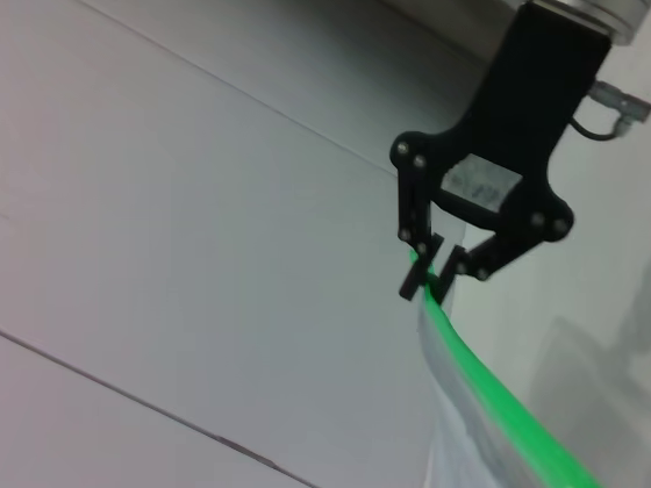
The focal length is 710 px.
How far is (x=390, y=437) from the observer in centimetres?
56.3

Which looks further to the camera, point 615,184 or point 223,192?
point 223,192

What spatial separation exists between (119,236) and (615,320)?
14.98 inches

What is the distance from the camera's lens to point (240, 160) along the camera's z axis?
70.3cm

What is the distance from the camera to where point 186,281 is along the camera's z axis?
0.580 meters

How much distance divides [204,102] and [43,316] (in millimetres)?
311

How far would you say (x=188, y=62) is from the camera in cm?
77.1

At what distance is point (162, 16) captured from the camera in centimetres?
80.3

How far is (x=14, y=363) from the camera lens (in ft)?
1.574

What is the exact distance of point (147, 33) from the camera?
77.2cm

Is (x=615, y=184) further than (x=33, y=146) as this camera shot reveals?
No

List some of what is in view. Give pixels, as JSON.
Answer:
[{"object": "green zipper", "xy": [496, 390]}]

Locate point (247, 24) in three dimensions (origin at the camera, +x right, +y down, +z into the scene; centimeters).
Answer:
(-9.5, -26.6, 86.5)

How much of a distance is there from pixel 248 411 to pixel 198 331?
0.247 feet

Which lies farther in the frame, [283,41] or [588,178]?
[283,41]

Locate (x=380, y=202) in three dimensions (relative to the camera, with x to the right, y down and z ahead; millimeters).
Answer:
(59, -44, 752)

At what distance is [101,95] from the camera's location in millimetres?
680

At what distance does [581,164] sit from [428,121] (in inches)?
13.79
